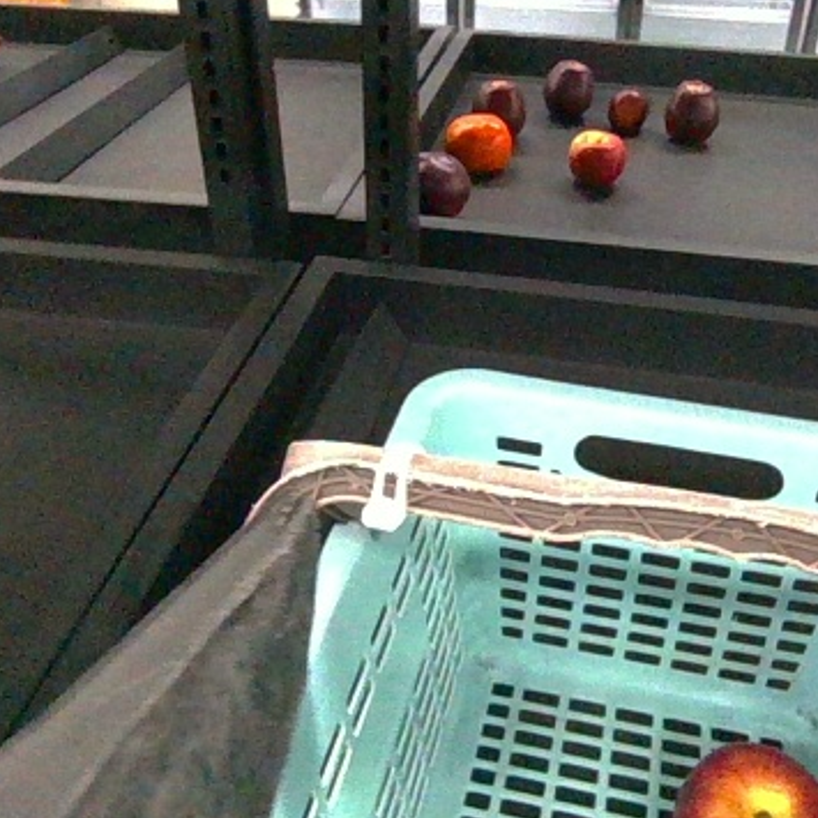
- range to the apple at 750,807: 0.420 m.
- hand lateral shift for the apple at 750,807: Right: 0.111 m.
